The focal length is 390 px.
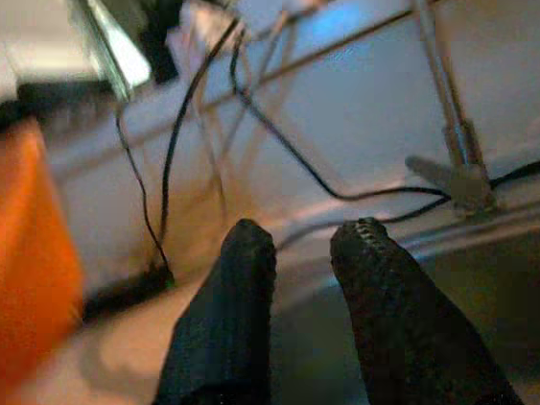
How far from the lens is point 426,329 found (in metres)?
0.062

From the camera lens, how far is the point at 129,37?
1.625 feet

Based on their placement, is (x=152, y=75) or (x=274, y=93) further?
(x=152, y=75)

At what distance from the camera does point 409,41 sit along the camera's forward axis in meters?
0.365

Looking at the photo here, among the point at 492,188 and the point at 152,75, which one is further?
the point at 152,75

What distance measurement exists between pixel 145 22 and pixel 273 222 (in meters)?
0.295

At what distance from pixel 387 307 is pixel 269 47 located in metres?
0.359

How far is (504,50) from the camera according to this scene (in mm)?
353

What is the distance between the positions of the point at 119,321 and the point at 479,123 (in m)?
0.486

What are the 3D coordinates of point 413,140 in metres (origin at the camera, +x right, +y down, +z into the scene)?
(0.150, -0.065, 0.395)

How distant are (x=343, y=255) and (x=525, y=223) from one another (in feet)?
0.989

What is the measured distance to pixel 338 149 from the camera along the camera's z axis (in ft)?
1.383

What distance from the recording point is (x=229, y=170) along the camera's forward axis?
1.546 ft

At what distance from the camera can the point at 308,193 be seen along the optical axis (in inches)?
17.94

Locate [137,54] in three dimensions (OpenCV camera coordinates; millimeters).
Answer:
(-172, -192, 502)

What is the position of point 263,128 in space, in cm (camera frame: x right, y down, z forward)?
(-0.8, -8.5, 44.2)

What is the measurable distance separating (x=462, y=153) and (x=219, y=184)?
0.277m

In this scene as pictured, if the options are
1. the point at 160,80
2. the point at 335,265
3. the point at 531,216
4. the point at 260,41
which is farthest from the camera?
the point at 160,80

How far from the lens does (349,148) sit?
1.371 ft

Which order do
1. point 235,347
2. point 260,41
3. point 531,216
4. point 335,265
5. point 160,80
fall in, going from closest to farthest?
point 235,347
point 335,265
point 531,216
point 260,41
point 160,80

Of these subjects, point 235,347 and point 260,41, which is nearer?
point 235,347

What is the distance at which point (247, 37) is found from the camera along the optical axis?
0.389 meters
